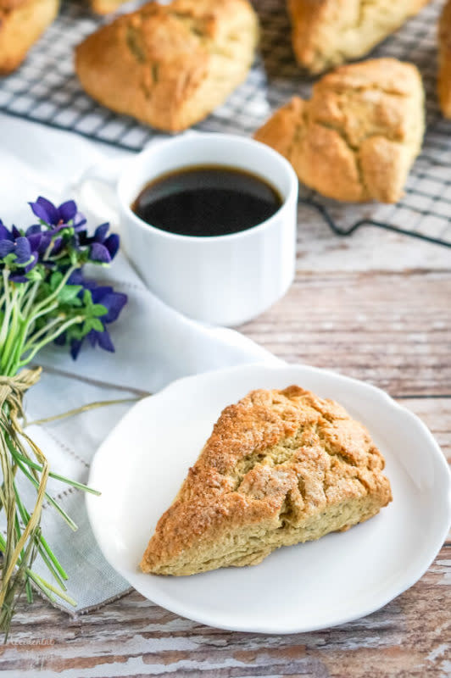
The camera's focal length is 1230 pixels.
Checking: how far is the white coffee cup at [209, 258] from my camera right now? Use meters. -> 0.585 meters.
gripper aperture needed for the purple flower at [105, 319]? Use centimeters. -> 3.0 centimeters.
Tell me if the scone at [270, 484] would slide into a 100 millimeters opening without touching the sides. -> Yes.
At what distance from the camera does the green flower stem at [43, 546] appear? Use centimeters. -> 50.4 centimeters.
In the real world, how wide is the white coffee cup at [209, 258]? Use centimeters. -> 9.1 centimeters.
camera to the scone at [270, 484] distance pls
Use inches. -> 19.7 inches.
